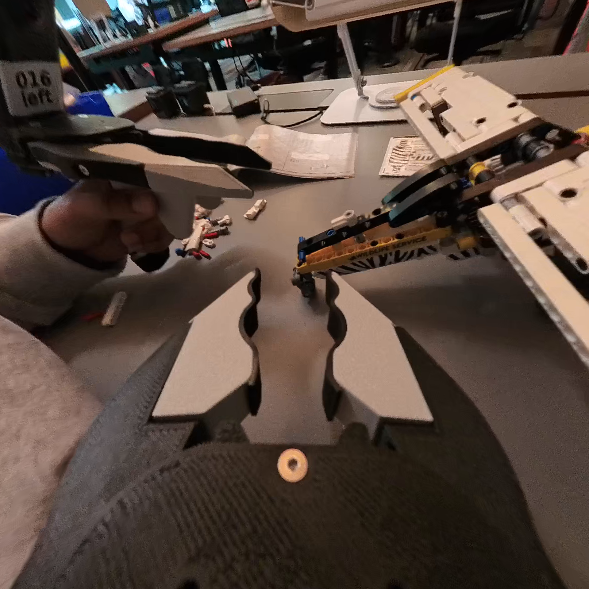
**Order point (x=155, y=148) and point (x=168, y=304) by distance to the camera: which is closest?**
point (x=155, y=148)

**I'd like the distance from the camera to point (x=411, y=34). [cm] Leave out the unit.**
319

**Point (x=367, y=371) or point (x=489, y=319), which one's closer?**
point (x=367, y=371)

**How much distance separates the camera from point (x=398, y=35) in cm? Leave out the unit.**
299

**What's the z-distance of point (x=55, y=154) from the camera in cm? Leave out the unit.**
14

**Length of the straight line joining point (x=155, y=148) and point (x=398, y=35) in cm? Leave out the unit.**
433

